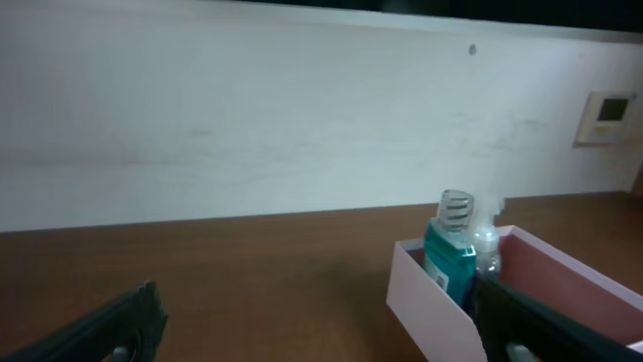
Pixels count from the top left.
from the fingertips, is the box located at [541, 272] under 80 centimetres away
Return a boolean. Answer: True
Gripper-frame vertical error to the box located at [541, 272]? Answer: Down by 22.0 centimetres
